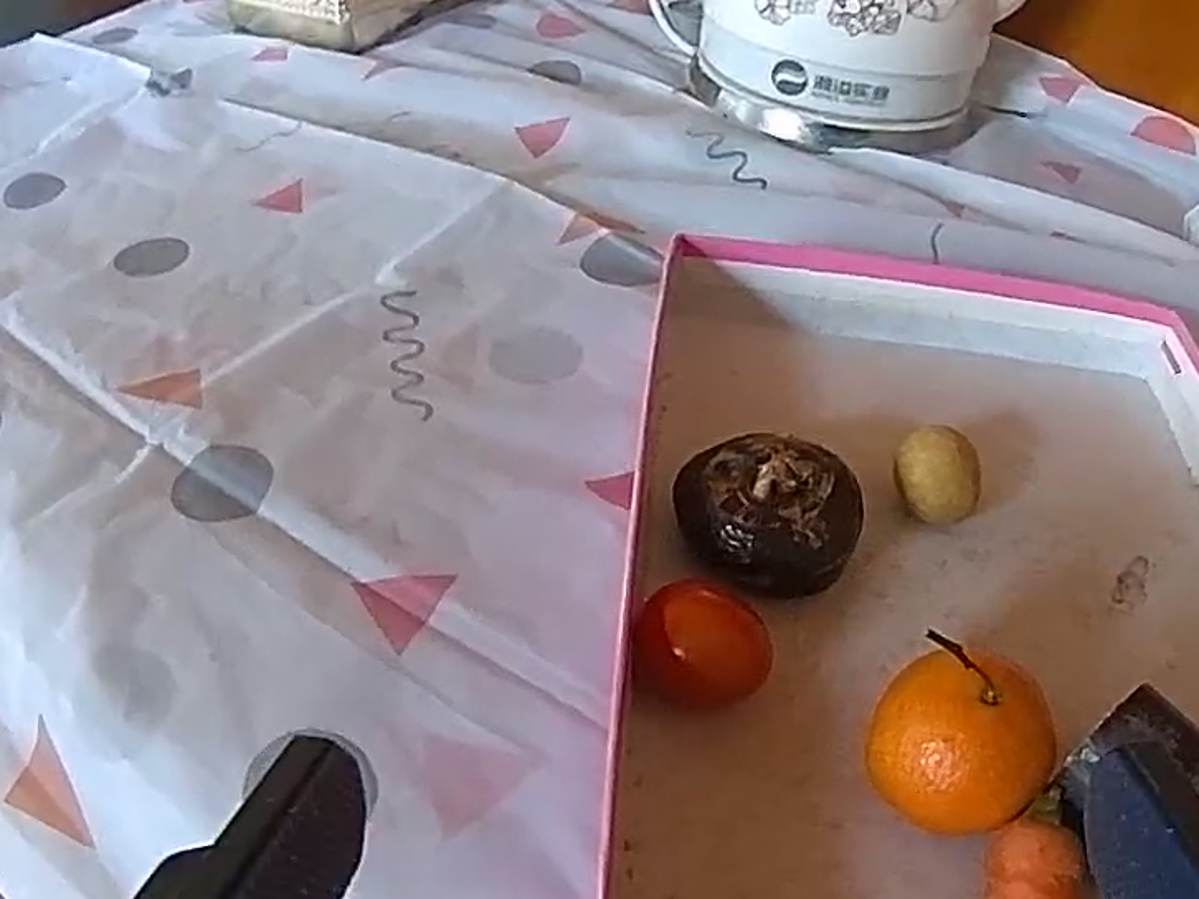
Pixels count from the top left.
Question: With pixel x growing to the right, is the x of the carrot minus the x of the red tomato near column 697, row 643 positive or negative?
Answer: Positive.

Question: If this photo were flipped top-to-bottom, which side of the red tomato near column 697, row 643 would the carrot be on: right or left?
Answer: Right.

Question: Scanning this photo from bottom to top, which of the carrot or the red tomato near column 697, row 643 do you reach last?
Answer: The red tomato.

